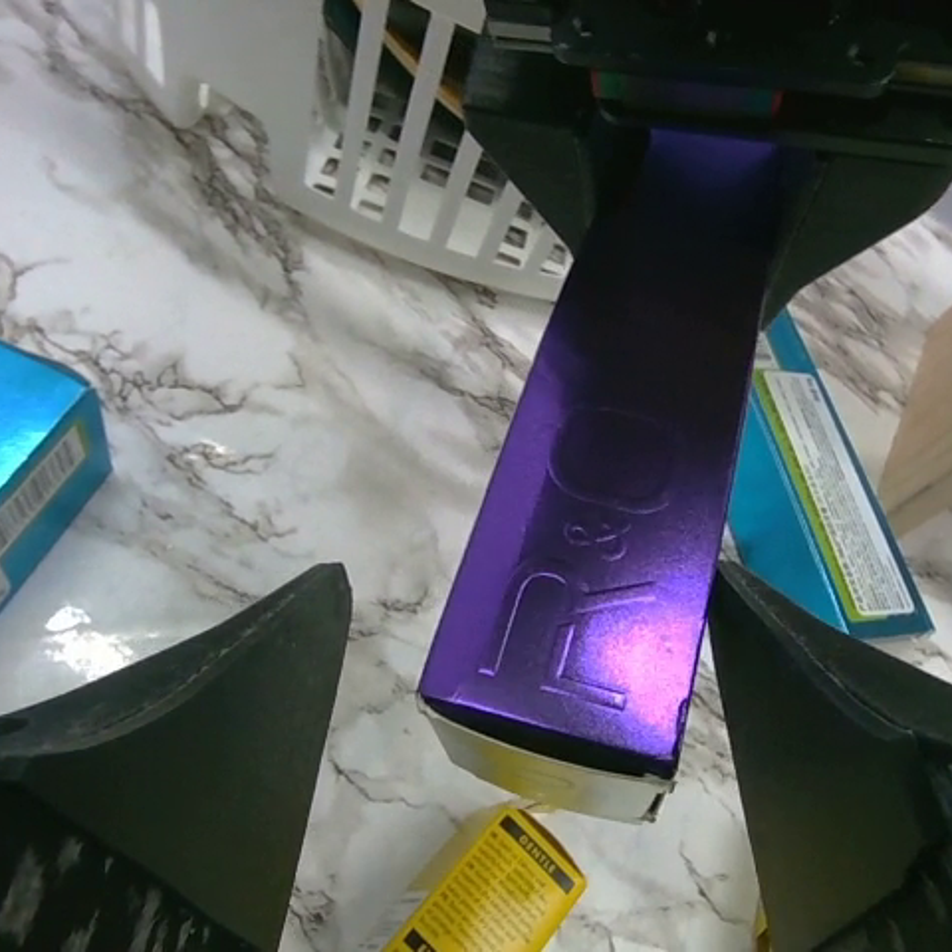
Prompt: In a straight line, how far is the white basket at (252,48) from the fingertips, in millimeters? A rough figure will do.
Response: approx 246 mm

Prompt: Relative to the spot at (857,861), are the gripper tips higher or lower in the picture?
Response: higher

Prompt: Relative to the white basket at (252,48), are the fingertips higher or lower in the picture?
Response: lower

